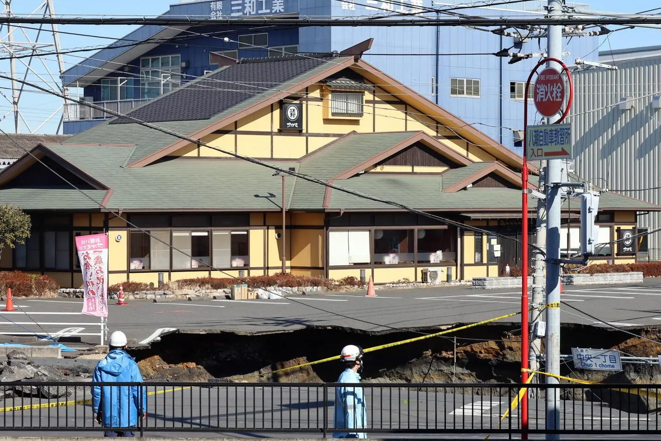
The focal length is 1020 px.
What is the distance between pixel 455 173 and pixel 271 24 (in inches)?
1120

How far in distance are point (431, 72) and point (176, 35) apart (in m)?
16.6

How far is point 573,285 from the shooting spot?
37509 millimetres

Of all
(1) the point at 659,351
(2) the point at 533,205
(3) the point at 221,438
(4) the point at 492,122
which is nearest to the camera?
(3) the point at 221,438

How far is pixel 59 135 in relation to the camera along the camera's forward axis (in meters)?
62.9

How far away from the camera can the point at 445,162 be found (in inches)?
1654

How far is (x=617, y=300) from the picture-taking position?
31.6 metres

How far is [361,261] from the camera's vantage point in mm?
37876

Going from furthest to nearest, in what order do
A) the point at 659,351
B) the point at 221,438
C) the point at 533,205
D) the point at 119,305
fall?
1. the point at 533,205
2. the point at 119,305
3. the point at 659,351
4. the point at 221,438

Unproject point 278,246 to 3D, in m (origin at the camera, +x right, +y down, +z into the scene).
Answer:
(-1.95, 0.97, 37.94)

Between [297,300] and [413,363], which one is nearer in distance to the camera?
[413,363]

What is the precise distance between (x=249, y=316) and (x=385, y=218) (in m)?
11.9

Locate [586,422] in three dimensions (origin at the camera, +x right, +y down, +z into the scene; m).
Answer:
(4.04, 3.19, 15.82)

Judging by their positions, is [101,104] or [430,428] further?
[101,104]

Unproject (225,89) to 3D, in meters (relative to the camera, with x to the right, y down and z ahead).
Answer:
(-4.44, -5.55, 43.45)

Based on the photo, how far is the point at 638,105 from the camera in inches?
2084

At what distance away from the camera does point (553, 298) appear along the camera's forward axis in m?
13.5

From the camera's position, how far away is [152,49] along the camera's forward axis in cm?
6928

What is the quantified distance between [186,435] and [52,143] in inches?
1006

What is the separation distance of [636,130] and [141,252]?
29.8 metres

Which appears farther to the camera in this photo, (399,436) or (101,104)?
(101,104)

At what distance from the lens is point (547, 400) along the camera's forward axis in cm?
1236

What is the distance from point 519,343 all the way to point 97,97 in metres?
56.0
